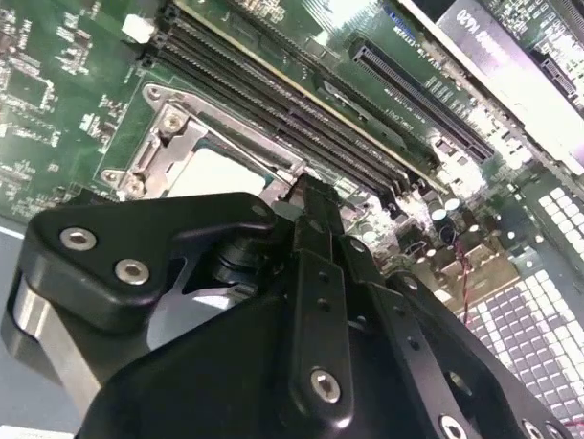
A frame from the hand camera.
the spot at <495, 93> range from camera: 9.9 cm
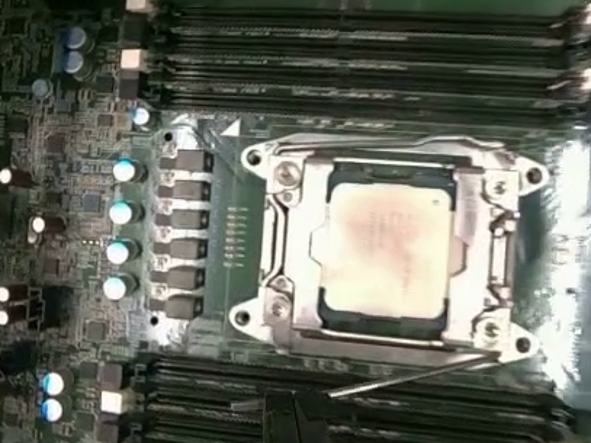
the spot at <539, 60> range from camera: 19.5 cm
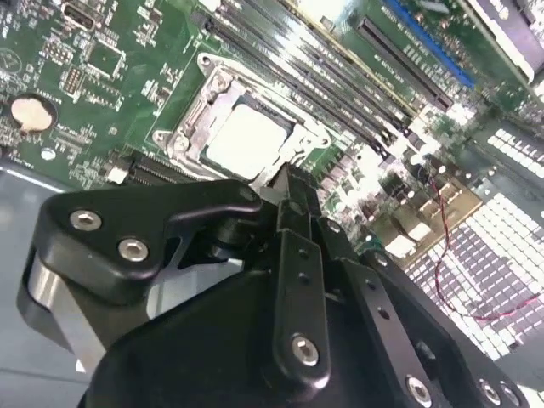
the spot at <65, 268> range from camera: 6.9 cm
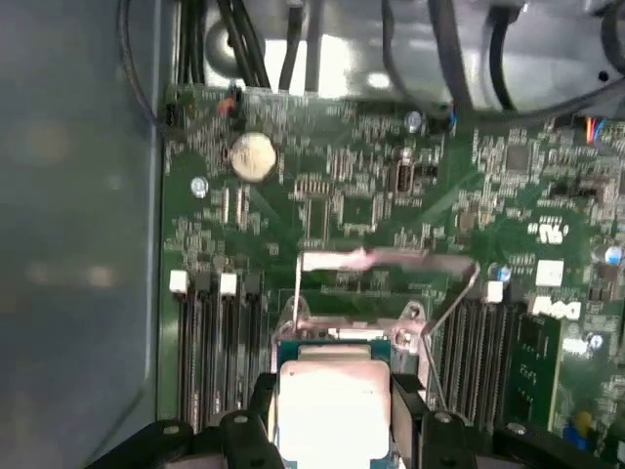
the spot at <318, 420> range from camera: 14.9 cm
